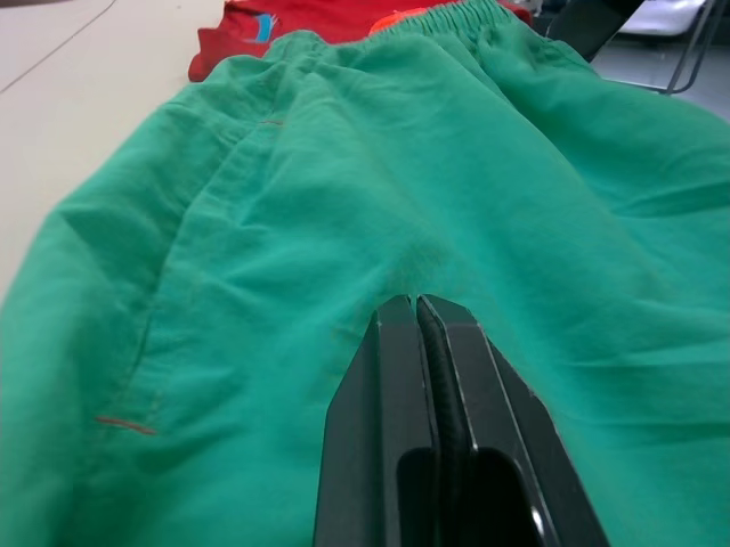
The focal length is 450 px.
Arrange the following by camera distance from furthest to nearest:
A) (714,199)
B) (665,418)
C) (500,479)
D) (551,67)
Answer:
(551,67)
(714,199)
(665,418)
(500,479)

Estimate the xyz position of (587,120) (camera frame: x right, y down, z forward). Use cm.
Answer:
(7.4, -5.1, 14.7)

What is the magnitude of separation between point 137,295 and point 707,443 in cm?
11.7

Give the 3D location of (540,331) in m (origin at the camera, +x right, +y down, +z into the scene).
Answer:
(0.039, 0.013, 0.101)

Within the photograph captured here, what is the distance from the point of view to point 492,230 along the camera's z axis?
0.383 ft

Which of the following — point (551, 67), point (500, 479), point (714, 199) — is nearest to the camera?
point (500, 479)

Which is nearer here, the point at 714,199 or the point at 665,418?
the point at 665,418

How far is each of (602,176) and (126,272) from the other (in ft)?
0.46

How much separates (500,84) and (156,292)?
0.465ft

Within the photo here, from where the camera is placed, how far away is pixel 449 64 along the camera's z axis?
0.15m

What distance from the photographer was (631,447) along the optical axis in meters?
0.08

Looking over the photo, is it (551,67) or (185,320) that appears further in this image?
(551,67)

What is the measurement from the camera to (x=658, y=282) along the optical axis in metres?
0.10

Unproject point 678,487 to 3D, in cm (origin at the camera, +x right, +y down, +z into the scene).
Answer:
(5.6, 3.8, 7.9)

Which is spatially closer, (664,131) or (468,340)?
(468,340)

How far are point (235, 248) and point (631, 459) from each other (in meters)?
0.10

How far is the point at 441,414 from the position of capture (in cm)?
5.3

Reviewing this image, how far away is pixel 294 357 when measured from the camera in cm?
9.2

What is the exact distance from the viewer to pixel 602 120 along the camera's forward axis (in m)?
0.14

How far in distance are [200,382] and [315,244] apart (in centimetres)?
4.0

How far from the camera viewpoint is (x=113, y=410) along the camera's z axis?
0.08 metres

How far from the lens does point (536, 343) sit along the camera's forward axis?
100 millimetres
